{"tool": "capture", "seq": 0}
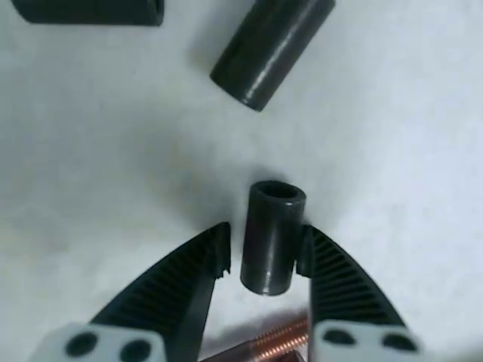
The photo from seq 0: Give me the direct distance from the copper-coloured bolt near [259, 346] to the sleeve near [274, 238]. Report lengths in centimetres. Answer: approximately 5.5cm
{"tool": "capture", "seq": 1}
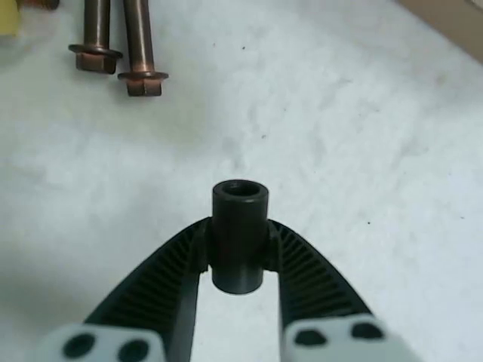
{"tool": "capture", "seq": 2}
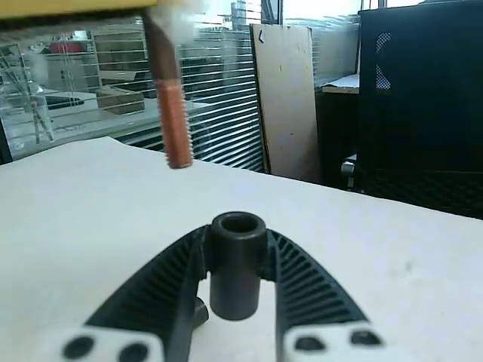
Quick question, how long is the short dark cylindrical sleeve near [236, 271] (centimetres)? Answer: approximately 4.1cm
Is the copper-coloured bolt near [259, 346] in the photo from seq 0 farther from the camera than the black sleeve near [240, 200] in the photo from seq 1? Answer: yes
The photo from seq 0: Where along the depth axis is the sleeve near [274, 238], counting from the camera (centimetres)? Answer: approximately 11.0cm
